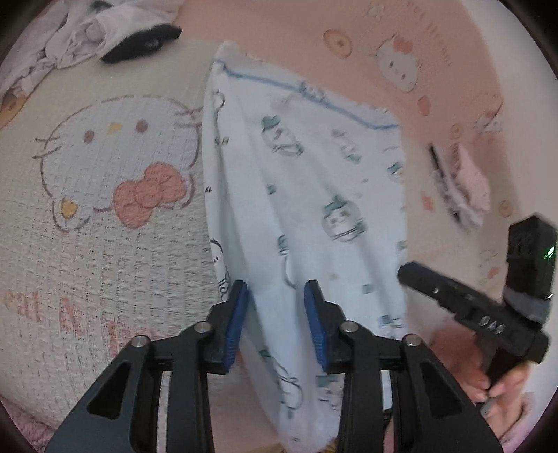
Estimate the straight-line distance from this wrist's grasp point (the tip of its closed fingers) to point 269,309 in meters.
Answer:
0.01

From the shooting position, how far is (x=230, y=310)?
3.63 inches

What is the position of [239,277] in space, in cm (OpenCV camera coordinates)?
(-2.3, 2.9, 13.0)

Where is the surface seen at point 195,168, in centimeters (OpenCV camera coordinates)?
(-6.4, -5.0, 15.6)

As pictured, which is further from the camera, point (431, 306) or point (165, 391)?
point (431, 306)

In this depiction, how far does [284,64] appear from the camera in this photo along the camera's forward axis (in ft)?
0.79

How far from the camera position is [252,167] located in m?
0.15

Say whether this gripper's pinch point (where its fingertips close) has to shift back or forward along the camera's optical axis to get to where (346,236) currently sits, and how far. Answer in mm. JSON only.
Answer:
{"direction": "forward", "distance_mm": 57}

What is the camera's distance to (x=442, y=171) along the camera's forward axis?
0.38 metres

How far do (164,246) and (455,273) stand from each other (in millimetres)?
532

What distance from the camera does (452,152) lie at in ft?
1.20

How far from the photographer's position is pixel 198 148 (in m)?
0.16

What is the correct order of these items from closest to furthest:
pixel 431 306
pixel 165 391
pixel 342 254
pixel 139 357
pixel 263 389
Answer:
pixel 139 357
pixel 165 391
pixel 263 389
pixel 342 254
pixel 431 306

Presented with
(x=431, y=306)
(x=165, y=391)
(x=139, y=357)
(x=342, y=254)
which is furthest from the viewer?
(x=431, y=306)

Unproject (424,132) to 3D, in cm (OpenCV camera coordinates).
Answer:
(41.2, -27.5, 44.5)

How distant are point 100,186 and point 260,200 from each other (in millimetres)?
125

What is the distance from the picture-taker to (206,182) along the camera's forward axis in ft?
0.46

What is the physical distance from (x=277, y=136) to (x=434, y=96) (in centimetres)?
59.6

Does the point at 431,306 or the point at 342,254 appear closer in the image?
the point at 342,254

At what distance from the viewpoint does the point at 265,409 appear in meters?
0.13

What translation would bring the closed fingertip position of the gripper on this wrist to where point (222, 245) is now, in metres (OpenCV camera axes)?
(-0.034, -0.026, 0.004)

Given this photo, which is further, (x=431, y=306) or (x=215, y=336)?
(x=431, y=306)

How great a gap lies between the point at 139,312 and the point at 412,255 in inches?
12.76

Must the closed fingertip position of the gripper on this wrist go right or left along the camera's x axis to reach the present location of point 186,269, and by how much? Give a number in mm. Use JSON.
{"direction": "left", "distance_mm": 62}

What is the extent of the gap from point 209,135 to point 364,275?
7.07 inches

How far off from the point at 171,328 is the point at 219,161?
0.12 m

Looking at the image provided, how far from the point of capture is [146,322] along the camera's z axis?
0.12m
